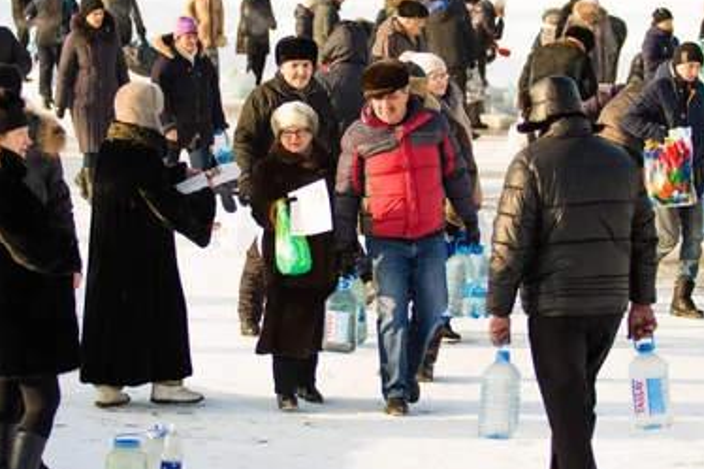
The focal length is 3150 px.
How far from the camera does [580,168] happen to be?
34.8ft

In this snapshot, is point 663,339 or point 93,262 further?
point 663,339

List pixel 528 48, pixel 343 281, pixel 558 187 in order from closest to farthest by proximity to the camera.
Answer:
pixel 558 187, pixel 343 281, pixel 528 48

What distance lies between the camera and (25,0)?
129 feet

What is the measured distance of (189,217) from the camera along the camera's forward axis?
13.4m

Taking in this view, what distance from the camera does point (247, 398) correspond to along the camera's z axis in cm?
1454

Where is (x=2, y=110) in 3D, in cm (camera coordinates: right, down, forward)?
(-119, -42, 1075)

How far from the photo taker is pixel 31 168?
12.7m

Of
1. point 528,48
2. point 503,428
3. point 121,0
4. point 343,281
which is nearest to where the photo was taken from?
point 503,428

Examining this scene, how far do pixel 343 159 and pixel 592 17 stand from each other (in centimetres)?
1151

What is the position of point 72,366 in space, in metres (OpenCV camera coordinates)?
(-0.96, 0.45, 10.88)

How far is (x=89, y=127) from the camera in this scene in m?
22.0

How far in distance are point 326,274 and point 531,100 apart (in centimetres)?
332

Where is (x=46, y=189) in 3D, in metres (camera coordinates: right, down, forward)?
(-1.16, -0.17, 11.97)

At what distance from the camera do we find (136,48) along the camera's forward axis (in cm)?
2665

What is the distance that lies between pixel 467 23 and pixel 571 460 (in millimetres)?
17685

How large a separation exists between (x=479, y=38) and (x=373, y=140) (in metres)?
17.2

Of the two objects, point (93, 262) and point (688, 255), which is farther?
point (688, 255)

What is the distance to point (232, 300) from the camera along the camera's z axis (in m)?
18.4

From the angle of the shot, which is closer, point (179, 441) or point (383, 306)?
point (179, 441)

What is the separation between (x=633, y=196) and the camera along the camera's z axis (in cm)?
1075

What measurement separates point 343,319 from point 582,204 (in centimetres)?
499

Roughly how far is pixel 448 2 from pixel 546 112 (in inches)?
685
